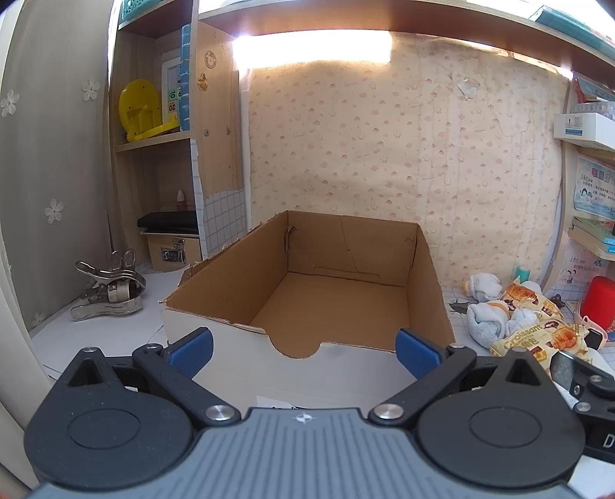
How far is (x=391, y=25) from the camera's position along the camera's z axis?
0.992 ft

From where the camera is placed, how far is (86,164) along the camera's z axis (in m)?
0.34

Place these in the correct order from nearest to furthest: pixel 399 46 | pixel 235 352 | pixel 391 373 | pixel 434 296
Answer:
pixel 391 373 < pixel 235 352 < pixel 434 296 < pixel 399 46

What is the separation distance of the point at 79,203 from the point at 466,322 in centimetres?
62.8

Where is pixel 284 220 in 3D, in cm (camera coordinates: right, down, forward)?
(-3.1, -6.5, 46.5)

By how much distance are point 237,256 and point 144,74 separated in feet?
1.47

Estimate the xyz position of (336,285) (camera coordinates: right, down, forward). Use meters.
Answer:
(0.055, 0.042, 0.468)

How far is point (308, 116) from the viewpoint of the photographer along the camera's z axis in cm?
42.7

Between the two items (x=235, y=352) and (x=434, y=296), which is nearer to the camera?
(x=235, y=352)

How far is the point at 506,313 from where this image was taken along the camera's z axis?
1.051 ft

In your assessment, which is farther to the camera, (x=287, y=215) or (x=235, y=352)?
(x=287, y=215)

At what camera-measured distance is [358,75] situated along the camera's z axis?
379 mm

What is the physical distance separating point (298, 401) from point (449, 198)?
1.255 feet

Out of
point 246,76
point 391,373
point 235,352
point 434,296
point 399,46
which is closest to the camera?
point 391,373

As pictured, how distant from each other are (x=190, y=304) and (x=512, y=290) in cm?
43.6

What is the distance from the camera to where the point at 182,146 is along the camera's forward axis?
49.4cm

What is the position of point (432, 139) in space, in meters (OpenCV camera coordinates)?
(0.201, -0.188, 0.383)

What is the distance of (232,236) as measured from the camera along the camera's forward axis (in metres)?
0.49

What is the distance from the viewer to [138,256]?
50.6 cm

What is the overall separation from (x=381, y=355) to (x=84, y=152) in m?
0.47

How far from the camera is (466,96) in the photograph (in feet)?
1.10

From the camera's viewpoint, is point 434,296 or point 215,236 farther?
point 215,236

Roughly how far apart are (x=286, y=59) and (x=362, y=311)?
428mm
